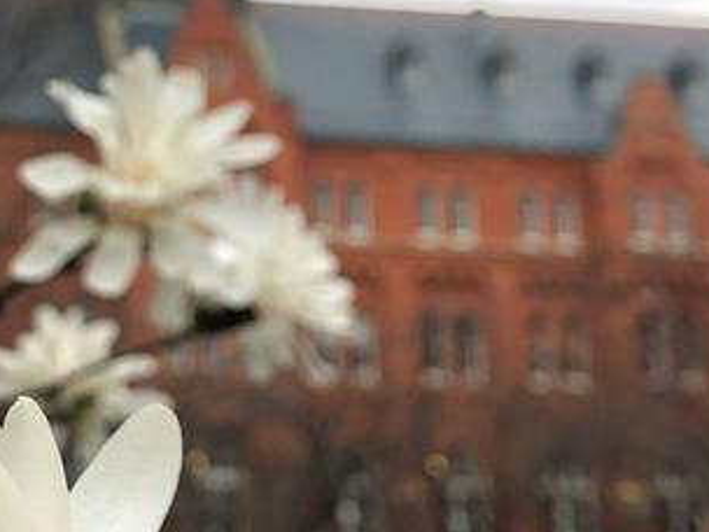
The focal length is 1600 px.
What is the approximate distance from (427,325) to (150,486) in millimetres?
35700

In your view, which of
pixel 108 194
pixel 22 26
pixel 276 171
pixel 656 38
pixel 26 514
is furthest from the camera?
pixel 656 38

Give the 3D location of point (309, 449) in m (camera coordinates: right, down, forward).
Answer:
(-0.72, 2.90, 25.26)

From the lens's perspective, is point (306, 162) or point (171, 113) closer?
point (171, 113)

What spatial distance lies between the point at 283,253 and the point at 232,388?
75.3ft

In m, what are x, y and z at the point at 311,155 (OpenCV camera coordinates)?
(-1.02, -2.59, 37.44)

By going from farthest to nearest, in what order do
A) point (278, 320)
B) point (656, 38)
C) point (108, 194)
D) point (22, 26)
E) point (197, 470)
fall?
point (656, 38) → point (197, 470) → point (22, 26) → point (278, 320) → point (108, 194)

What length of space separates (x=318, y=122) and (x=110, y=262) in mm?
35935

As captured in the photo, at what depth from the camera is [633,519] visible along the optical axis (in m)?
27.7

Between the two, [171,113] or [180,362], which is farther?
[180,362]

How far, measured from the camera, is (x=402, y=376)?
3091cm

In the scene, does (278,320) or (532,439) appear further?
(532,439)

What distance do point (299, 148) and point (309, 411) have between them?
12233mm

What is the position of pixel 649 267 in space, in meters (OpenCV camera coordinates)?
(6.01, 0.03, 33.42)

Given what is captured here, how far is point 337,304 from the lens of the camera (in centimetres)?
280

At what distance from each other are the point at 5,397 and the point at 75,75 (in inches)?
987

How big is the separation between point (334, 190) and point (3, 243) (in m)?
23.9

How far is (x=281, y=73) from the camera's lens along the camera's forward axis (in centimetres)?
3934

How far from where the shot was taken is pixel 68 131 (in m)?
19.2

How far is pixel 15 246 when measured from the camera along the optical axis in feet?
45.5

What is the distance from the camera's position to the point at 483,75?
4107 centimetres

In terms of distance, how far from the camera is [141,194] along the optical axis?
2.28 meters

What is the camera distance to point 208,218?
7.68 ft
